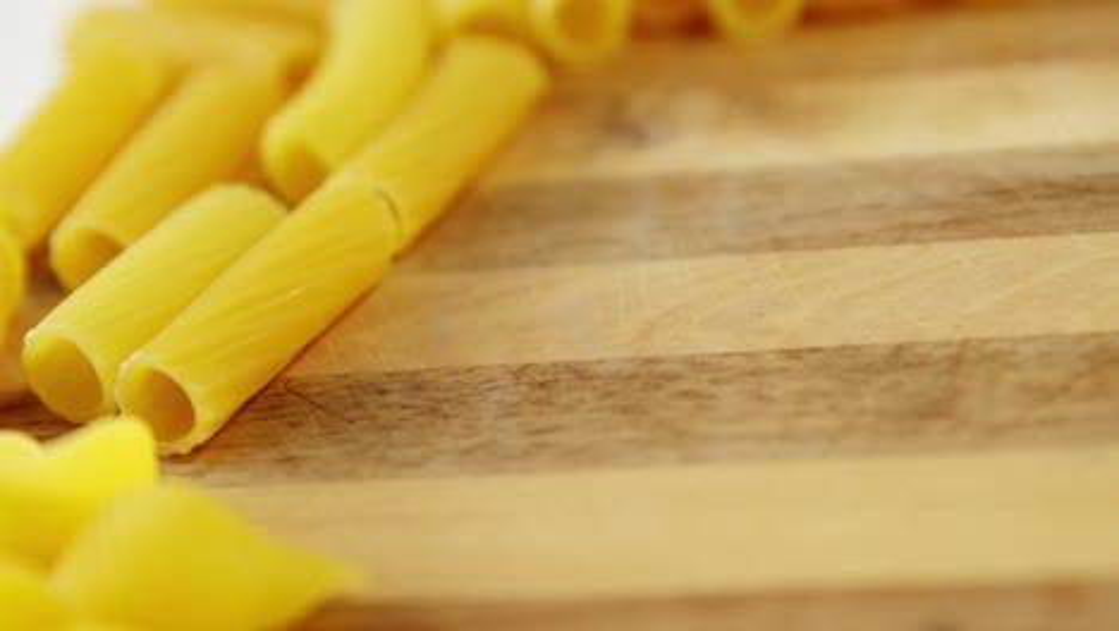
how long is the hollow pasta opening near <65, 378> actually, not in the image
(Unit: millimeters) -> In the real world, the longest dimension of the hollow pasta opening near <65, 378> is about 12 mm.
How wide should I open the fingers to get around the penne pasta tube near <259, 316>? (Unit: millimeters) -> Width-wise, the penne pasta tube near <259, 316> comes in at 13 mm.
